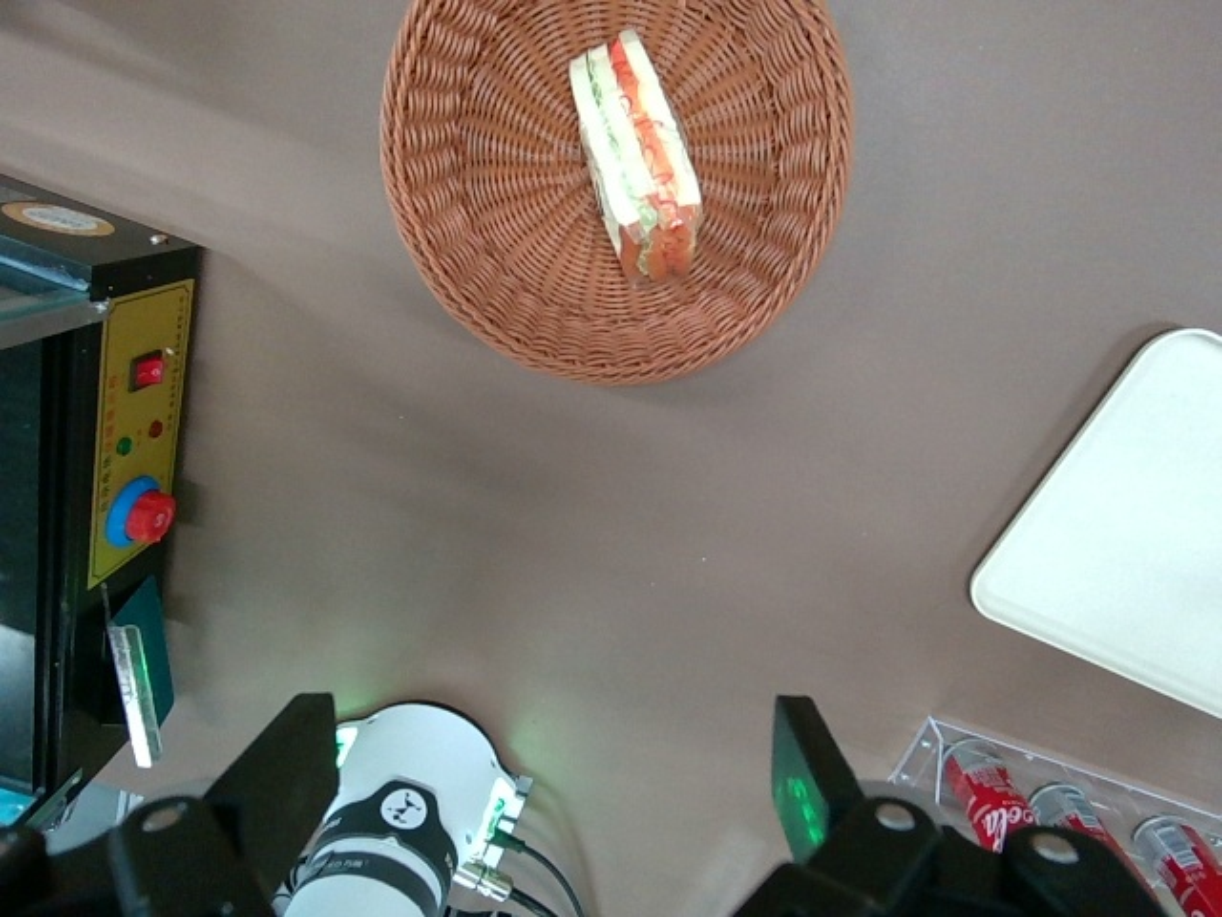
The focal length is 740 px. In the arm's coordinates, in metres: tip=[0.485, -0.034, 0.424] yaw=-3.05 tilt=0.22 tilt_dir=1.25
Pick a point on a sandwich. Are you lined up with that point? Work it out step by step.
Sandwich: at (634, 153)
Spot straight below the gripper: (643, 346)
Offset right in the image ~ -0.002 m
Offset up in the image ~ 0.123 m
Image right, in the arm's axes = (cos(yaw), sin(yaw)) = (cos(-3.05), sin(-3.05)) = (-0.996, -0.091)
Image up, in the arm's axes = (-sin(yaw), cos(yaw)) = (0.091, -0.996)
Move = offset right * image right + offset up * image up = -0.002 * (-0.996, -0.091) + 0.123 * (0.091, -0.996) = (0.013, -0.122) m
Goal = tip + move = (0.485, -0.034) + (0.013, -0.122) = (0.498, -0.156) m
Distance to move = sqrt(0.013**2 + (-0.122)**2) = 0.123 m
Lined up (within 0.02 m)? 0.123 >= 0.02, so no
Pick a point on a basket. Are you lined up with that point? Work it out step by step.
Basket: at (480, 209)
Spot straight below the gripper: (643, 346)
Offset right in the image ~ -0.116 m
Offset up in the image ~ 0.091 m
Image right, in the arm's axes = (cos(yaw), sin(yaw)) = (cos(-3.05), sin(-3.05)) = (-0.996, -0.091)
Image up, in the arm's axes = (-sin(yaw), cos(yaw)) = (0.091, -0.996)
Move = offset right * image right + offset up * image up = -0.116 * (-0.996, -0.091) + 0.091 * (0.091, -0.996) = (0.124, -0.080) m
Goal = tip + move = (0.485, -0.034) + (0.124, -0.080) = (0.609, -0.114) m
Distance to move = sqrt(0.124**2 + (-0.080)**2) = 0.148 m
Lined up (within 0.02 m)? 0.148 >= 0.02, so no
